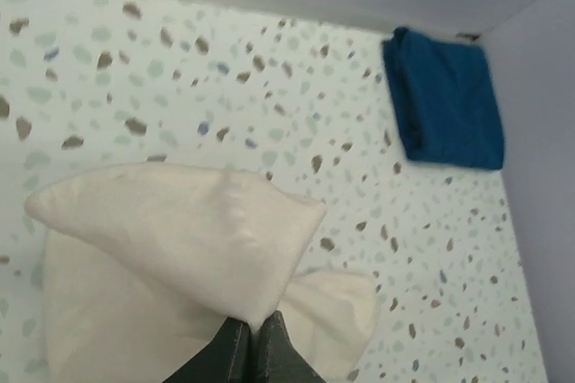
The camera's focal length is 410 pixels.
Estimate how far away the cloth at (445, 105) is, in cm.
63.1
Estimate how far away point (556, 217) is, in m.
0.685
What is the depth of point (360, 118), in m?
0.556
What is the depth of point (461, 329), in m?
0.597
